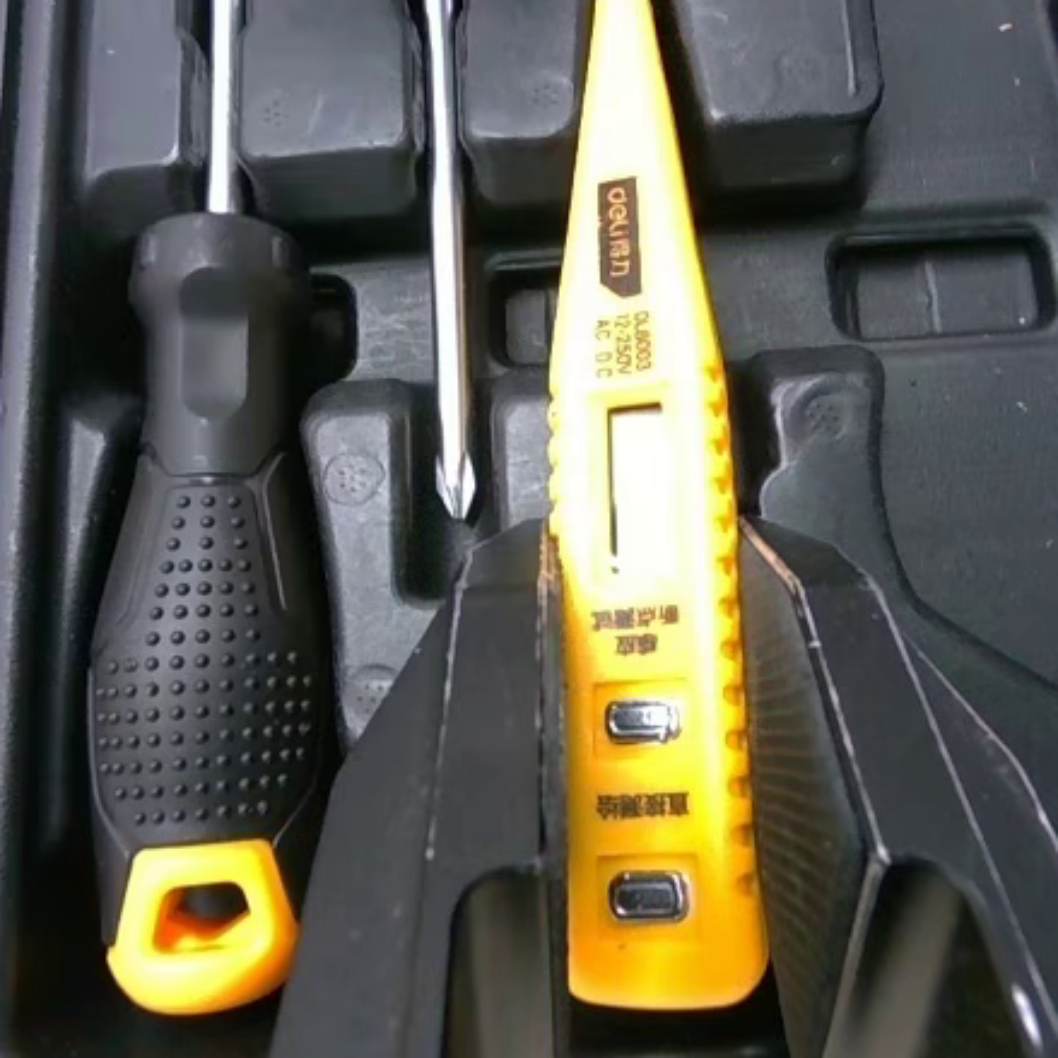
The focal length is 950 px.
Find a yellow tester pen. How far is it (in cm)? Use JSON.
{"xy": [668, 933], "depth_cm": 8.4}
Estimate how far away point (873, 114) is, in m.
0.111
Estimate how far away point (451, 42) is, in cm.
11.8
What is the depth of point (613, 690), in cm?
8.9
